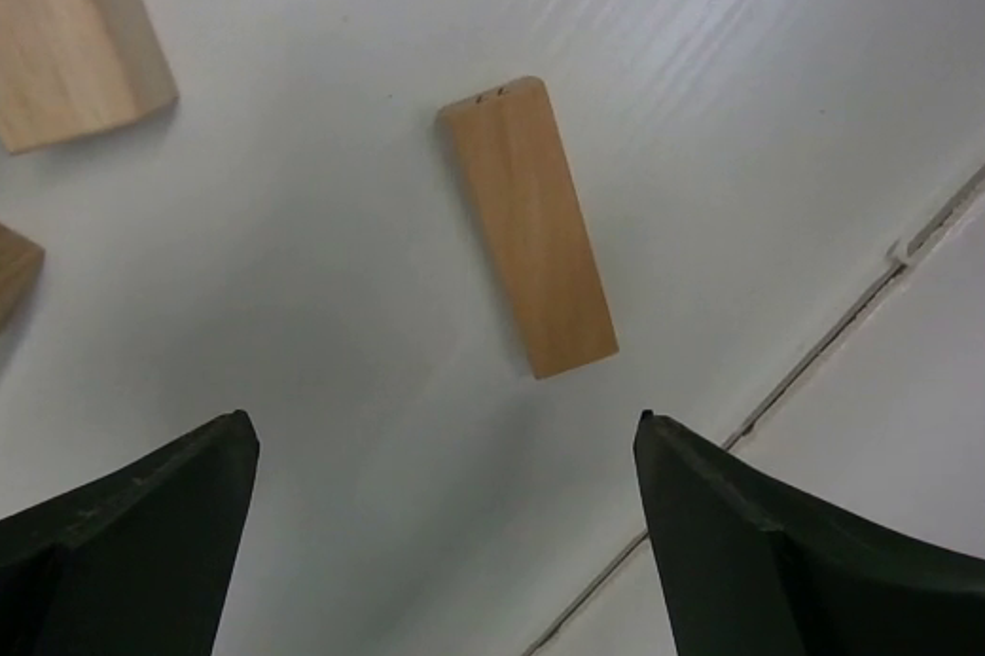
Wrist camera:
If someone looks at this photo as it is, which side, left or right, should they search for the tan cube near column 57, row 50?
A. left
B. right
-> A.
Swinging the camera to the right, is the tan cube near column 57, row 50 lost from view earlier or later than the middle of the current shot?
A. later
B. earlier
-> B.
